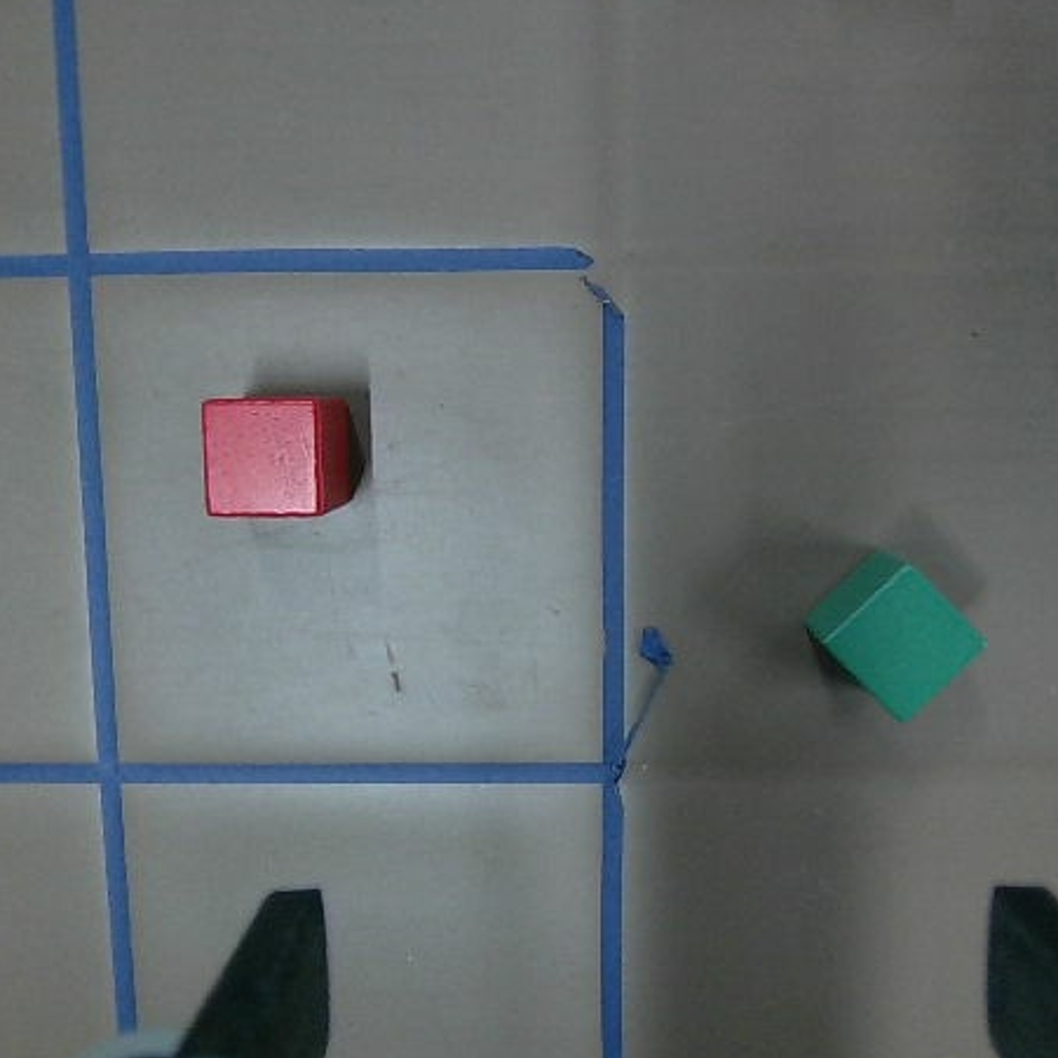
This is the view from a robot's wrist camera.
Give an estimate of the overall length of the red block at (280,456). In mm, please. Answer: about 66mm
